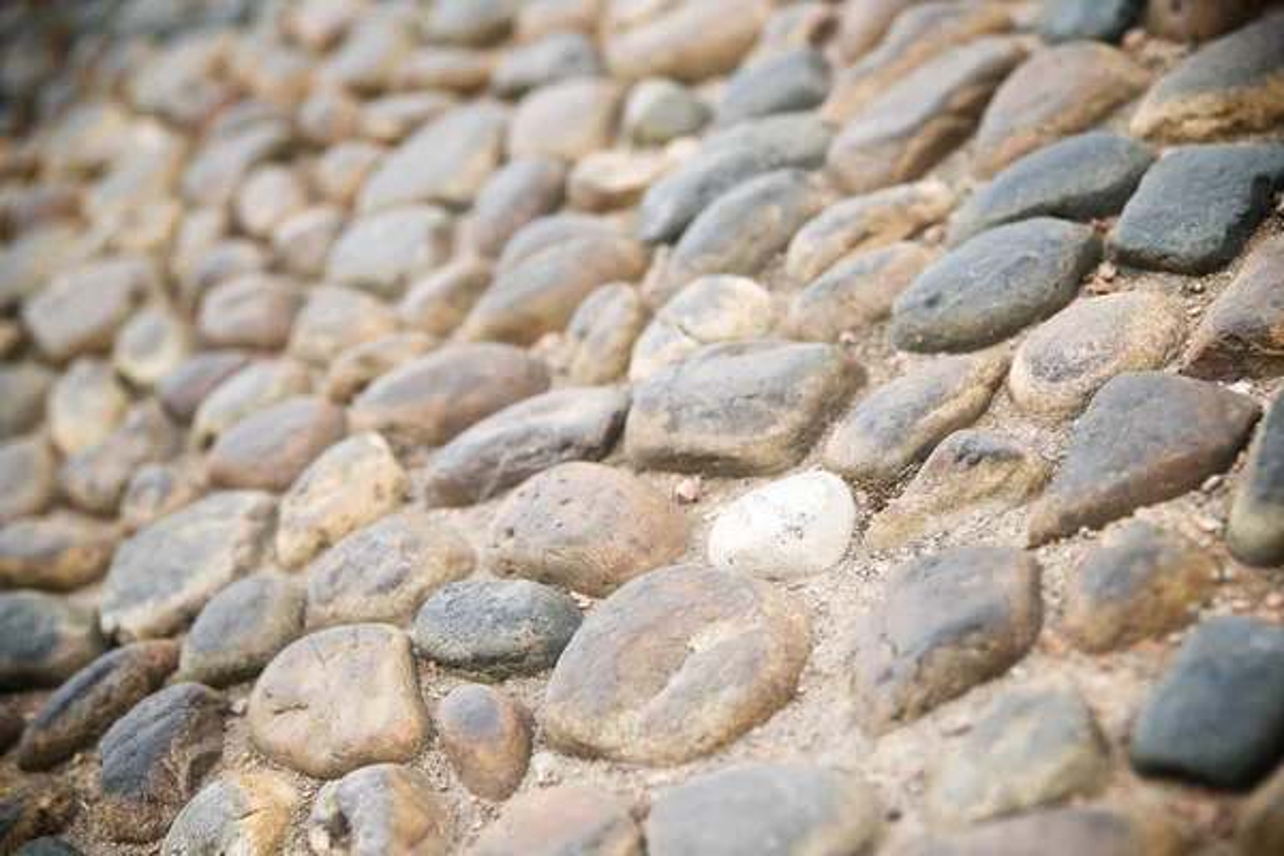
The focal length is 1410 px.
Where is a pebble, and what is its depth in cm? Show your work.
Pixel: (675, 668)
Opposite edges: (542, 722), (805, 615)
Apparent size = √((805 − 542)² + (722 − 615)²) = 284 px
True size ≈ 11.5 cm
Depth = focal length × true size / apparent size = 1410 × 11.5 / 284 = 57.1 cm
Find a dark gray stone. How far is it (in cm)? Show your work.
Pixel: (996, 285)
Opposite edges: (893, 334), (1098, 238)
Apparent size = √((1098 − 893)² + (334 − 238)²) = 226 px
True size ≈ 10.6 cm
Depth = focal length × true size / apparent size = 1410 × 10.6 / 226 = 66.1 cm
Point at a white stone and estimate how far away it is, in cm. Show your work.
Pixel: (786, 527)
Opposite edges: (709, 553), (854, 506)
Apparent size = √((854 − 709)² + (553 − 506)²) = 152 px
True size ≈ 6.7 cm
Depth = focal length × true size / apparent size = 1410 × 6.7 / 152 = 62.2 cm
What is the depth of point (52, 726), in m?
0.69
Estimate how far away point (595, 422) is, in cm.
70.7
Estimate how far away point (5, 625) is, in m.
0.76
